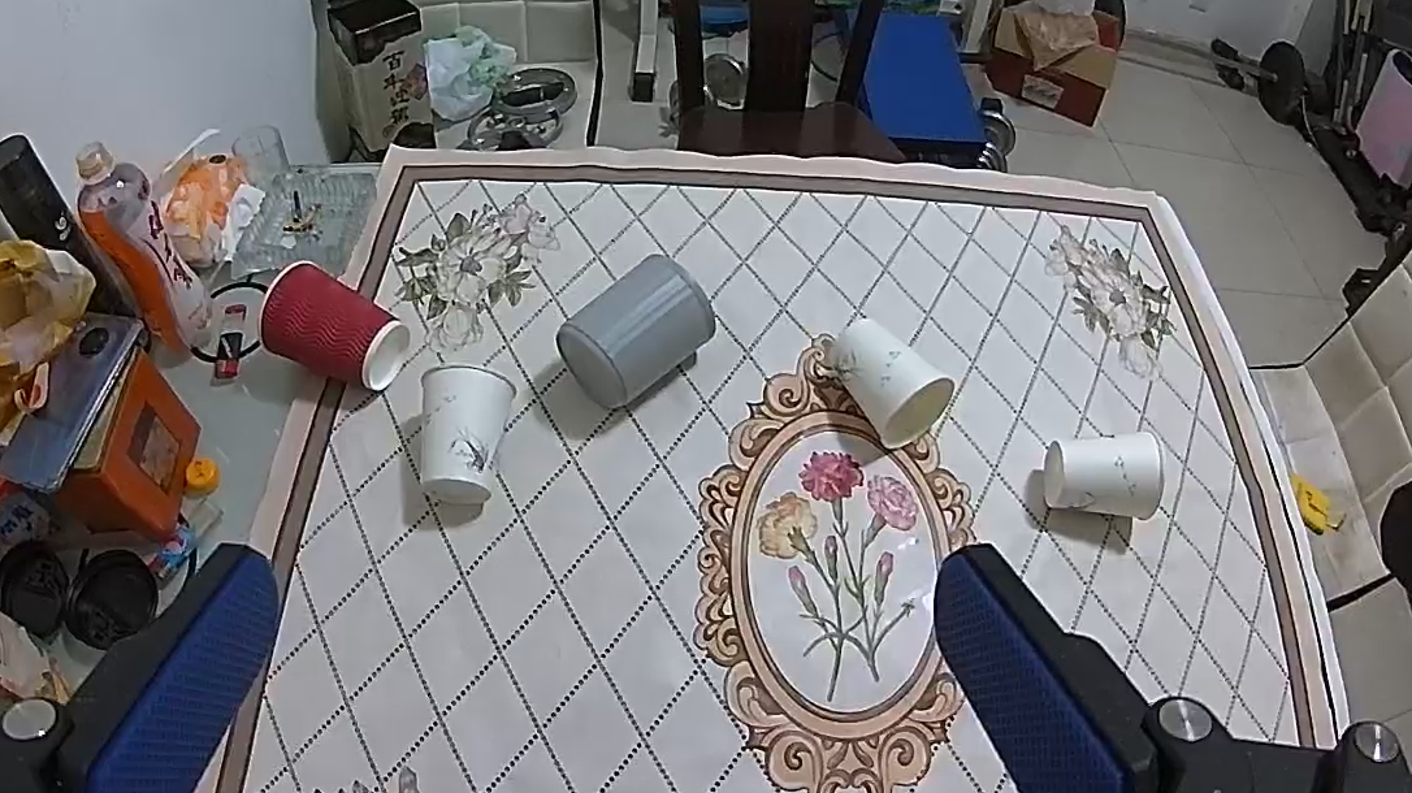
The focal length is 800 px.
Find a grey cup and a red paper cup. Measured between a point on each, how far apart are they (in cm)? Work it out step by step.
Grey cup: pixel (649, 321), depth ≈ 59.4 cm
Red paper cup: pixel (317, 321), depth ≈ 61.0 cm
Difference in the image plane ≈ 26.2 cm
Depth difference = 61.0 - 59.4 = 1.6 cm
Total distance = √(difference in the image plane² + depth difference²) = √(26.2² + 1.6²) = 26.2 cm
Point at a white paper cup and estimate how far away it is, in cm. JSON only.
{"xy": [1090, 475], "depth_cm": 50.9}
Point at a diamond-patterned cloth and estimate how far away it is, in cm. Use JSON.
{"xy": [490, 727], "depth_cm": 47.1}
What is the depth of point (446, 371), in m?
0.57
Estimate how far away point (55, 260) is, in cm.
52.7
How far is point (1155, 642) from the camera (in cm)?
46.5
